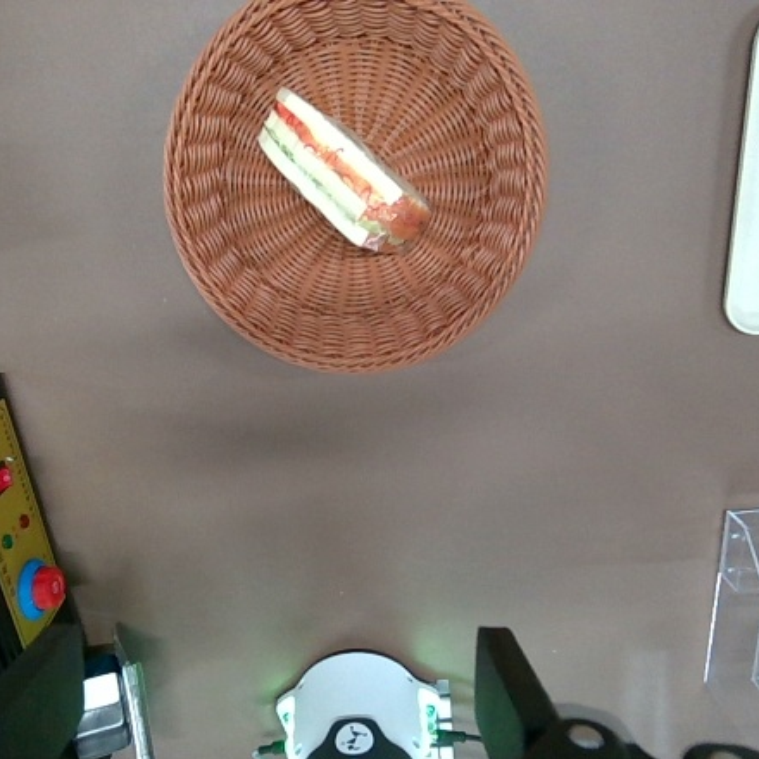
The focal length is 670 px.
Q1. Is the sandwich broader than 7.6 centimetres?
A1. No.

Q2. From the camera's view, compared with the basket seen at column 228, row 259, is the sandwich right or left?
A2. Right.

